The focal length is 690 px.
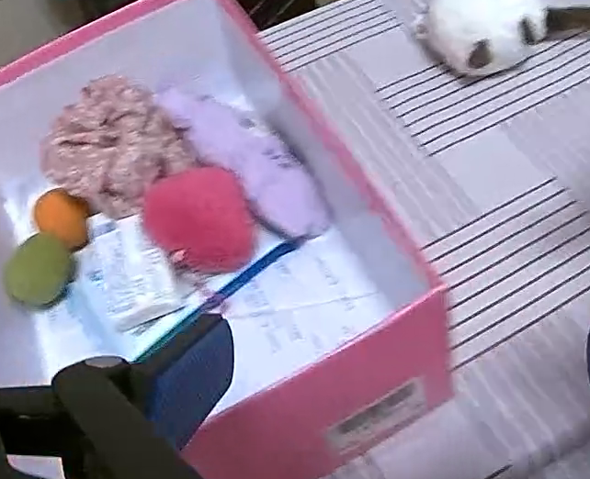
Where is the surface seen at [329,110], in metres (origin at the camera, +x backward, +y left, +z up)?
(-0.466, -0.023, 0.089)

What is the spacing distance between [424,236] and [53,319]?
0.230m

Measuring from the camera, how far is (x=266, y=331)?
36.8 centimetres

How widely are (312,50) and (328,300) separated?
22.4 cm

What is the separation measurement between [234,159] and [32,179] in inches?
6.80

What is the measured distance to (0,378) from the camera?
30.8cm

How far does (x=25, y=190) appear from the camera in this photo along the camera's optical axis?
462mm

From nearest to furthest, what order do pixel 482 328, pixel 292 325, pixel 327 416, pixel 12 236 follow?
pixel 327 416 < pixel 482 328 < pixel 292 325 < pixel 12 236

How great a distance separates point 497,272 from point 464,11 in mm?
176

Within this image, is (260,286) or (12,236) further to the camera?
(12,236)

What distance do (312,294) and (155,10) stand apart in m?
0.202

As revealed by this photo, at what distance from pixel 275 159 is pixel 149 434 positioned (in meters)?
0.307

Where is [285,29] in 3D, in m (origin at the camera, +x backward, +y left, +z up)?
(-0.530, 0.010, 0.166)

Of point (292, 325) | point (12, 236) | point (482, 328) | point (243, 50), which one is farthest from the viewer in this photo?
point (12, 236)

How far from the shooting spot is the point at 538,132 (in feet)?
1.349

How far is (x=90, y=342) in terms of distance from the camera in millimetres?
389

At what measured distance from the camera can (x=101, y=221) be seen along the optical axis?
39.2 cm

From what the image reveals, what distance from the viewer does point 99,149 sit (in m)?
0.375

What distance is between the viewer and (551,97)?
42.7 cm

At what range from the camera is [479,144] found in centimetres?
41.7

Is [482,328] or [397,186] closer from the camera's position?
[482,328]

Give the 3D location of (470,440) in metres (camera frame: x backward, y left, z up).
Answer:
(-0.310, -0.081, -0.097)

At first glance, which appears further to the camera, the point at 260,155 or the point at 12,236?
the point at 12,236
